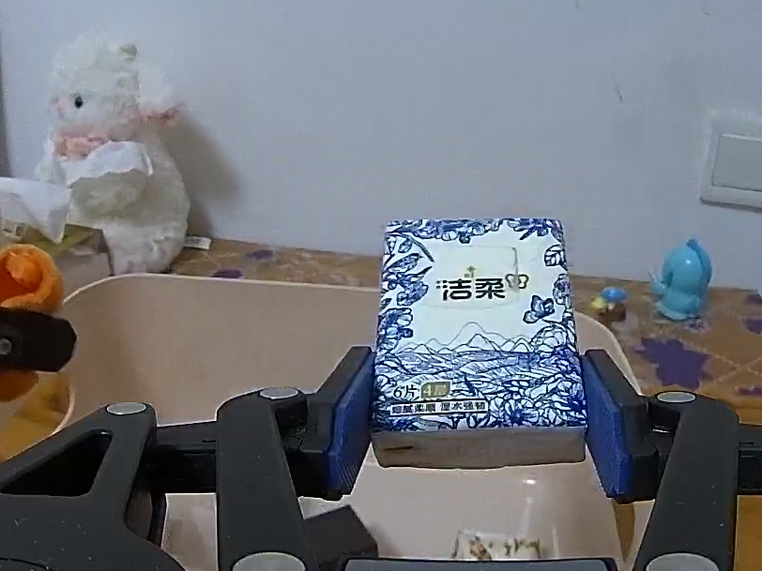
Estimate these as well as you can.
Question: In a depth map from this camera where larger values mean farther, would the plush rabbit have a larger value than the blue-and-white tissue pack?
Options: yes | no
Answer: yes

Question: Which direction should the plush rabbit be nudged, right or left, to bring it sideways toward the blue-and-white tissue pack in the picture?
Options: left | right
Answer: right

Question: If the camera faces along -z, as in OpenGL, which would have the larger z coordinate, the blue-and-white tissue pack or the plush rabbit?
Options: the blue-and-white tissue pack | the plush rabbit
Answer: the blue-and-white tissue pack

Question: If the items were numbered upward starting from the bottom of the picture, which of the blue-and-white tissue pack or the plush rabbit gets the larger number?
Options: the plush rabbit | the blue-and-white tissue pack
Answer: the plush rabbit

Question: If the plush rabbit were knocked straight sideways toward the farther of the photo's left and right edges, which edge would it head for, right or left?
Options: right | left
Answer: right

